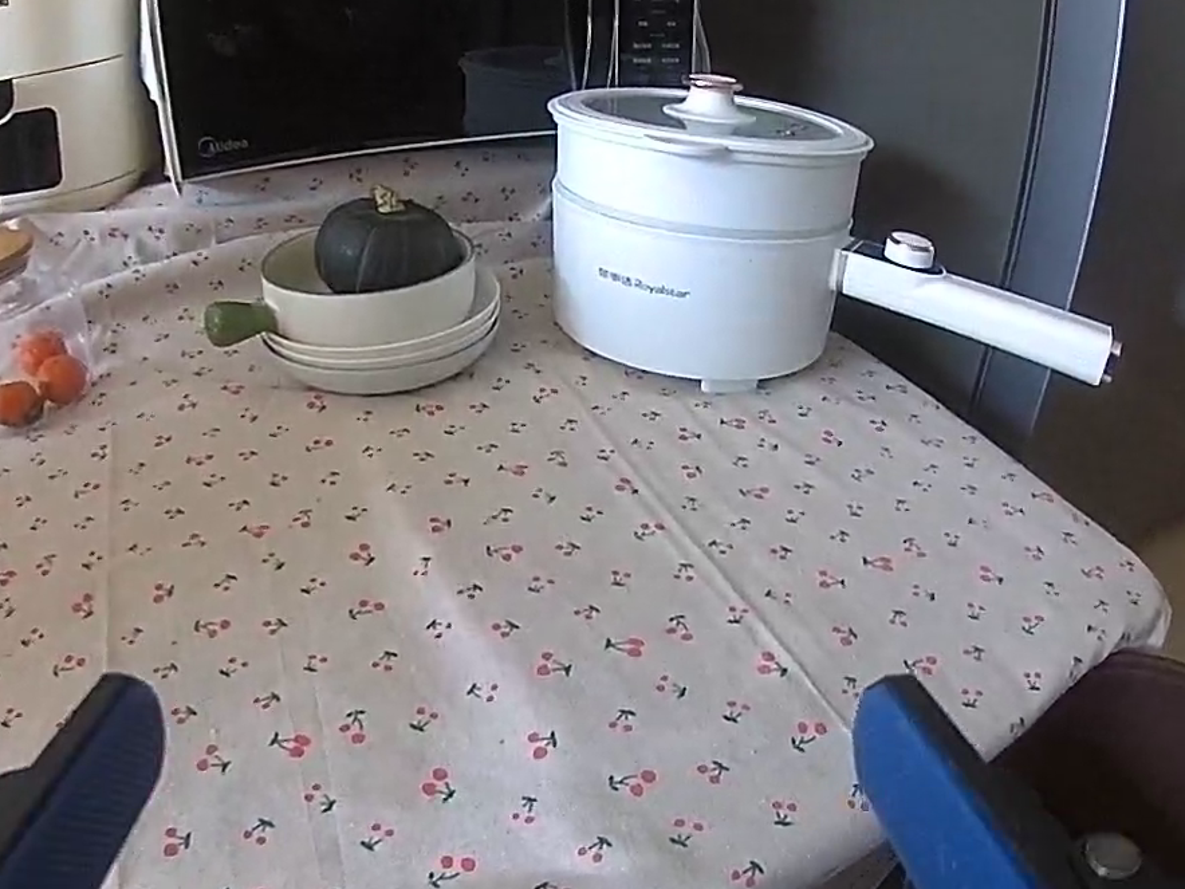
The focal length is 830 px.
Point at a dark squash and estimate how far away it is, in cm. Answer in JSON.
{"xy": [374, 246], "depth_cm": 52.8}
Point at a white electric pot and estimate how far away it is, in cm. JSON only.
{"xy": [701, 209], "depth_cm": 48.5}
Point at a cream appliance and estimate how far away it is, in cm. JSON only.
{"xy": [31, 111], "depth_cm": 58.6}
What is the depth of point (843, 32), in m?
0.682
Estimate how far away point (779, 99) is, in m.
0.817
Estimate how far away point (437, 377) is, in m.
0.546
